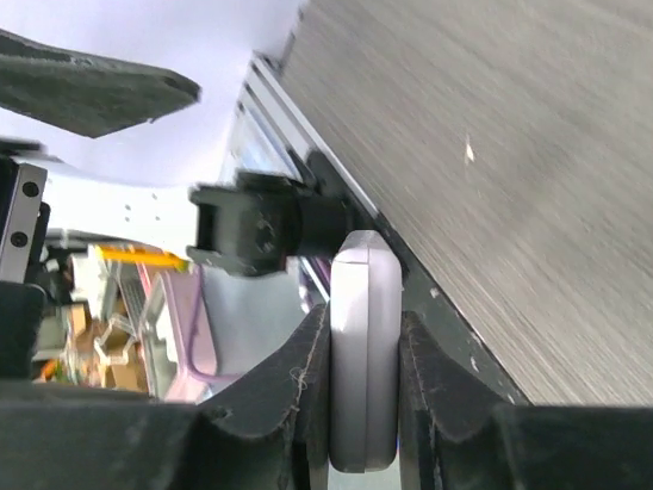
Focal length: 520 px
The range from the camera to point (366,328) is 11.5 centimeters.
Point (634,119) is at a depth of 28.5 centimeters.
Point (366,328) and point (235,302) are 65.5 centimeters apart.
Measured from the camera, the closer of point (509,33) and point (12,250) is point (12,250).
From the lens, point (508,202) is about 36.0 centimeters away.
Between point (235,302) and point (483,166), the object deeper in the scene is point (235,302).
